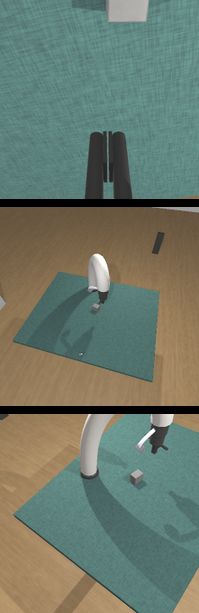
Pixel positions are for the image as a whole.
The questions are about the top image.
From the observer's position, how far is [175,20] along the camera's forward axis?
0.682ft

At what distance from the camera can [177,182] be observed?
1.347 feet

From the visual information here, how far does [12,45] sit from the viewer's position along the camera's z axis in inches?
8.86

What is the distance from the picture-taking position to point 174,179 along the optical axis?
1.328ft

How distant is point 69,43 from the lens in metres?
0.22

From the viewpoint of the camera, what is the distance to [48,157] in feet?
1.16

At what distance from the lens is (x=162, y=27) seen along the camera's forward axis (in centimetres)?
21.3
